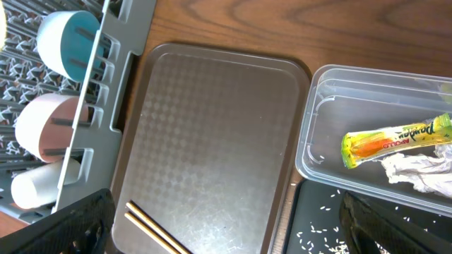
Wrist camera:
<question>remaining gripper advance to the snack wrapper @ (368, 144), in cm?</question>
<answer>19.7 centimetres</answer>
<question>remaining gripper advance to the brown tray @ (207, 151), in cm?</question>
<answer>26.8 centimetres</answer>
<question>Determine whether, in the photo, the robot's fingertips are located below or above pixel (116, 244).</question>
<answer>above</answer>
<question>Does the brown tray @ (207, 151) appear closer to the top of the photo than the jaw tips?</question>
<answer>yes</answer>
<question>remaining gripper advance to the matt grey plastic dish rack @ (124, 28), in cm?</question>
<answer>35.8 centimetres</answer>
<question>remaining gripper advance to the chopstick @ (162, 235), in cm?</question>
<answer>21.1 centimetres</answer>
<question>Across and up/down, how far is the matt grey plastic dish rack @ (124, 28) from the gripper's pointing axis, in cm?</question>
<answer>left 17.5 centimetres, up 6.1 centimetres</answer>
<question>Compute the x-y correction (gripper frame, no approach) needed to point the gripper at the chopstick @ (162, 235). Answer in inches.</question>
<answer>left 4.3 inches, down 10.6 inches</answer>
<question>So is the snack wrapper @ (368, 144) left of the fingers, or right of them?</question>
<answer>right</answer>
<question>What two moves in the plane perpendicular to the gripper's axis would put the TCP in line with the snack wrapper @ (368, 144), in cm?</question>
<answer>right 19.2 centimetres, down 7.9 centimetres</answer>
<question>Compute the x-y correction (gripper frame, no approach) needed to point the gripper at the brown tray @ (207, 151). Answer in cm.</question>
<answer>left 2.9 centimetres, down 13.2 centimetres</answer>
